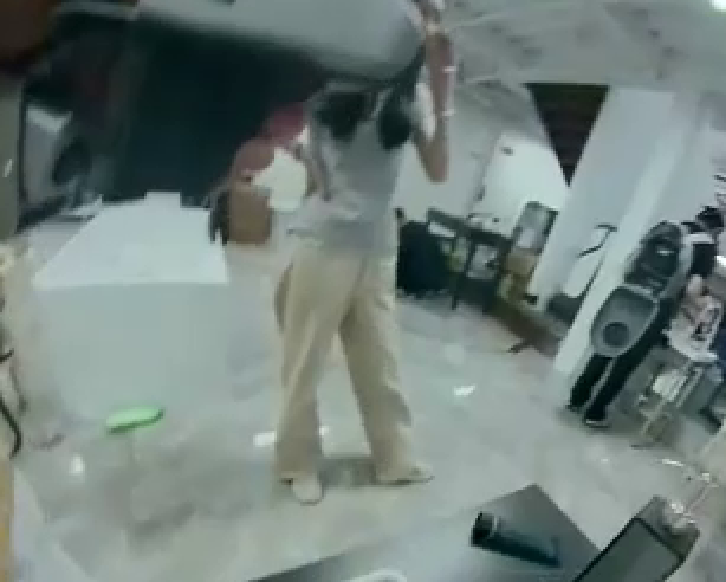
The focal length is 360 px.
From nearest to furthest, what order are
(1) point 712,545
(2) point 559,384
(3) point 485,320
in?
(1) point 712,545, (2) point 559,384, (3) point 485,320

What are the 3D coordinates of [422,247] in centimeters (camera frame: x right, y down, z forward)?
(63.5, -49.8, 409.2)

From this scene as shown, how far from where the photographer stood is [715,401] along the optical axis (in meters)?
2.126

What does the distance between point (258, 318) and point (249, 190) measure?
2.304 meters

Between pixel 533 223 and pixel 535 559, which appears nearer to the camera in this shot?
pixel 535 559

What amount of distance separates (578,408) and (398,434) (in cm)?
178.8

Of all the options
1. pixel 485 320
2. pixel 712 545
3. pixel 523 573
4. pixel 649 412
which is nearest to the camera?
pixel 523 573

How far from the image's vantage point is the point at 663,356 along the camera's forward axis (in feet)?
6.187

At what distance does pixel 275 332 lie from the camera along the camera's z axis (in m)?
2.520

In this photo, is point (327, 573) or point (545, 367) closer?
point (327, 573)

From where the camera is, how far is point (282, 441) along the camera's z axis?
125.0 centimetres

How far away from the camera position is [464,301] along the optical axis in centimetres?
456.3

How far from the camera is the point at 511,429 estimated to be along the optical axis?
6.282 ft

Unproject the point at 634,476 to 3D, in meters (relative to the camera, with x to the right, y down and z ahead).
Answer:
(1.674, 1.081, 1.588)

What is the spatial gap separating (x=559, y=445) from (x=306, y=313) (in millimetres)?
1718

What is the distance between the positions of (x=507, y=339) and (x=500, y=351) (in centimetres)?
45.1

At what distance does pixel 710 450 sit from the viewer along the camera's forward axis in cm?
85.9

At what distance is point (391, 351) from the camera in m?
1.246

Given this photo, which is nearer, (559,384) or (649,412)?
(649,412)

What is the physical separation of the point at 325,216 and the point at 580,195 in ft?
11.225

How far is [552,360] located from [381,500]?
106.89 inches

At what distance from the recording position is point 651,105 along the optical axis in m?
2.716

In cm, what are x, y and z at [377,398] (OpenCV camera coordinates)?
(4.1, 38.1, 127.2)
